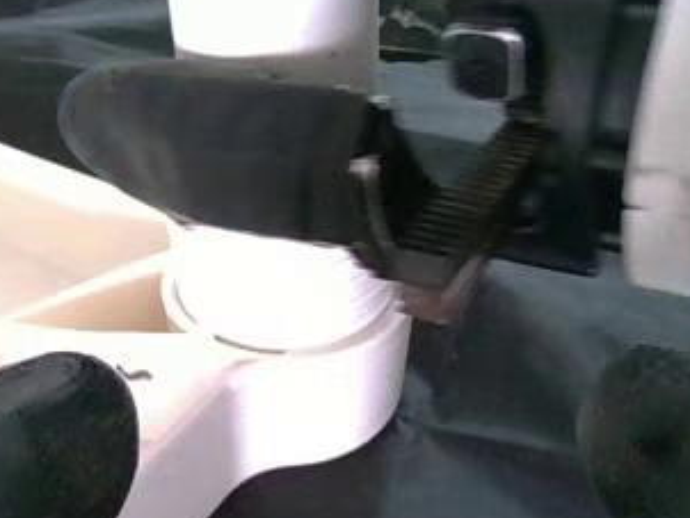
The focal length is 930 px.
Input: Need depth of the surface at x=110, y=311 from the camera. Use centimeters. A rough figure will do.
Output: 22 centimeters
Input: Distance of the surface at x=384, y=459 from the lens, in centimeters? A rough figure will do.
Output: 23 centimeters
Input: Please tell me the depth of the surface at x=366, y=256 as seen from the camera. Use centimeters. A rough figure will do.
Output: 16 centimeters
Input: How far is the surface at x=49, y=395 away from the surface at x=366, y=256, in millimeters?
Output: 83 millimeters
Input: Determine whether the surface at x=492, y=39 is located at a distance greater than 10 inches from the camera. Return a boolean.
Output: false
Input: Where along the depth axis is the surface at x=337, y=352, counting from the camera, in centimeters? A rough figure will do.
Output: 20 centimeters
